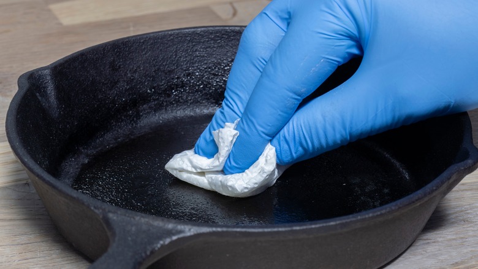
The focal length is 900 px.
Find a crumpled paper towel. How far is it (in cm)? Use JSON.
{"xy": [215, 166], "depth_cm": 42.3}
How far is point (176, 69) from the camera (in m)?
0.51
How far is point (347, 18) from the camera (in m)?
0.40
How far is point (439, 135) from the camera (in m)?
0.43
